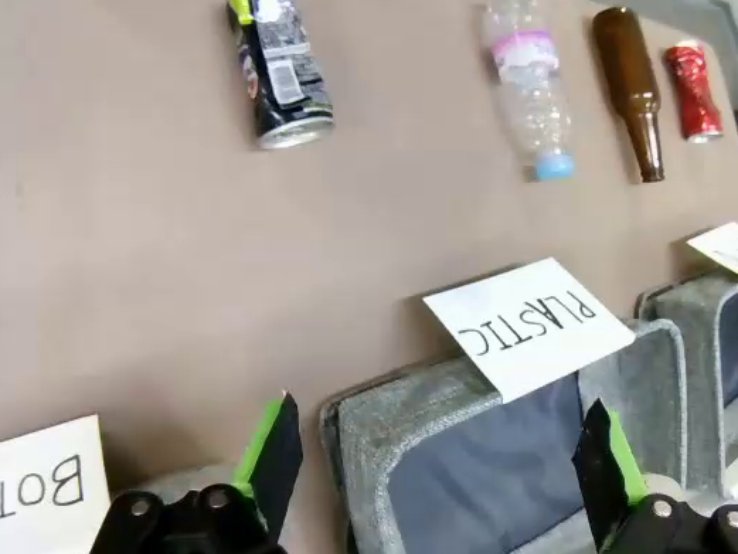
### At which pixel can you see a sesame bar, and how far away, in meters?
I can't answer that: there isn't a sesame bar in the photo.

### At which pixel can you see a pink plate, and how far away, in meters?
I can't tell, because I don't see any pink plate.

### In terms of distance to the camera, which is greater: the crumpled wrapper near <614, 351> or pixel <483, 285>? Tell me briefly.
I'd need a view that shows the crumpled wrapper, and this one doesn't.

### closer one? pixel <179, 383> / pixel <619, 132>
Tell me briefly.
Pixel <179, 383> and pixel <619, 132> differ in depth, and the closer of them is pixel <179, 383>.

